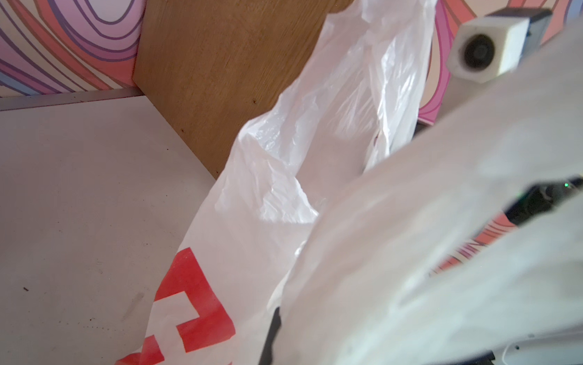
Q1. I'd like the distance from the camera to the surface at (x=273, y=7).
A1. It's 11.1 inches away.

Q2. What's the range from the camera to the surface at (x=101, y=146)?
A2. It's about 13.5 inches away.

Q3. For this image, determine the depth of the surface at (x=185, y=57).
A3. The surface at (x=185, y=57) sits about 14.5 inches away.

Q4. How far are the surface at (x=185, y=57) and the surface at (x=273, y=7) from each other?
A4. roughly 6.7 inches

Q5. Can you estimate how far the surface at (x=126, y=114) is from the surface at (x=259, y=84)?
A5. ~9.8 inches

Q6. Distance, the surface at (x=101, y=146) to the surface at (x=93, y=152)?
A6. Estimated: 0.6 inches.

Q7. From where this photo was taken, how far away is the surface at (x=141, y=117)?
A7. The depth is 16.2 inches.

Q8. Which has more distance from the camera: the surface at (x=126, y=114) or the surface at (x=259, y=84)?
A8. It would be the surface at (x=126, y=114).

